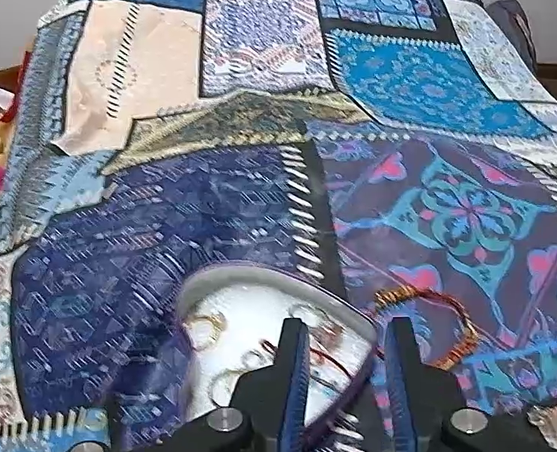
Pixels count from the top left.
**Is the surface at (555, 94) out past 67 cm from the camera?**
Yes

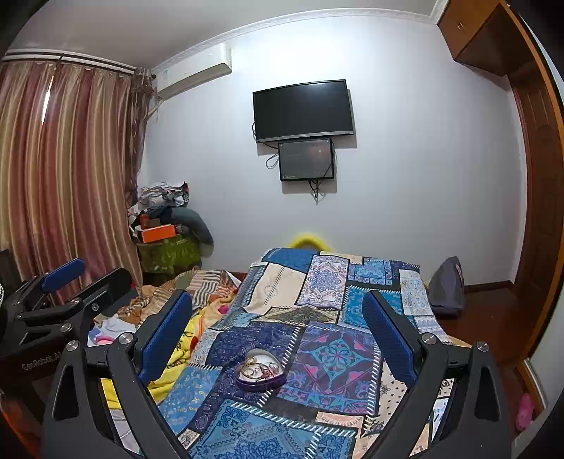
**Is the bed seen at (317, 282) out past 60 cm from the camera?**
Yes

